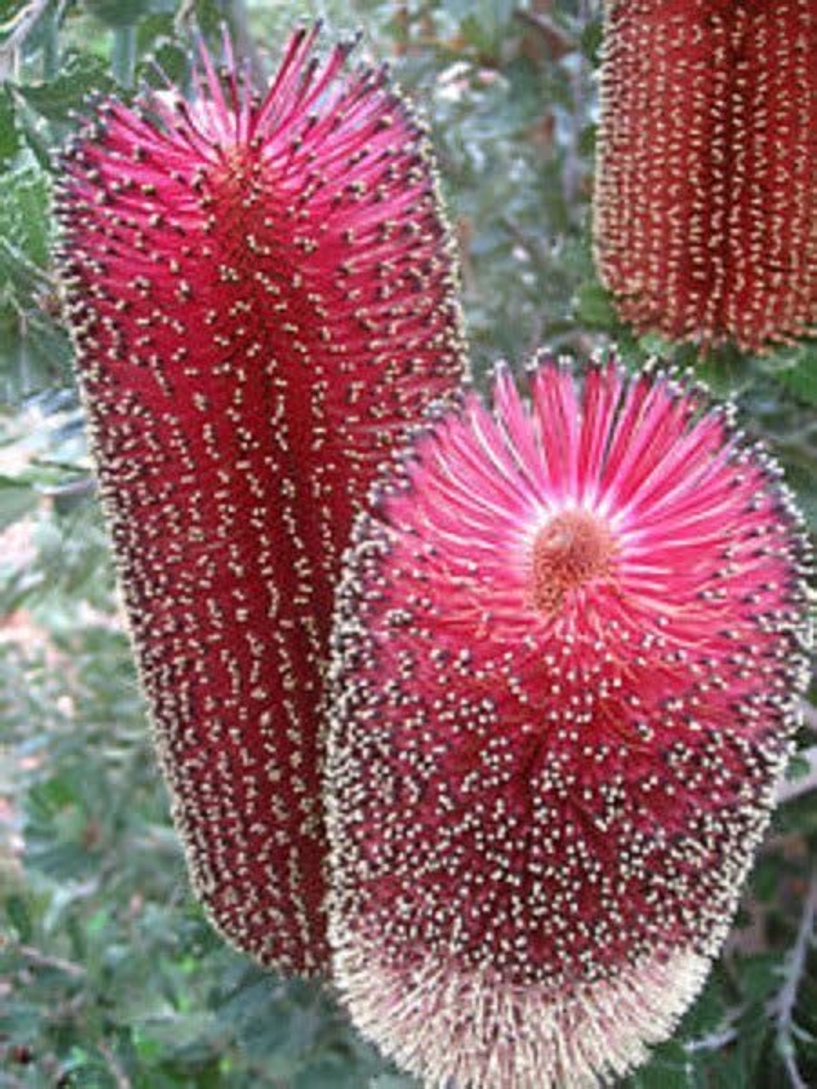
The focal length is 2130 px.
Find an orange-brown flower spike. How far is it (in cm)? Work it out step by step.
Position in the image: (249, 431)
Edge pixels: (242, 946), (293, 39)
Size in the image = √((293 - 242)² + (946 - 39)²) = 908 px
Physical size ≈ 16.0 cm
Distance from the camera = focal length · physical size / size in the image = 2130 · 16.0 / 908 = 37.5 cm
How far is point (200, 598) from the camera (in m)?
0.384
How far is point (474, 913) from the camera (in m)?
0.362
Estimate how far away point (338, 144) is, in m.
0.369
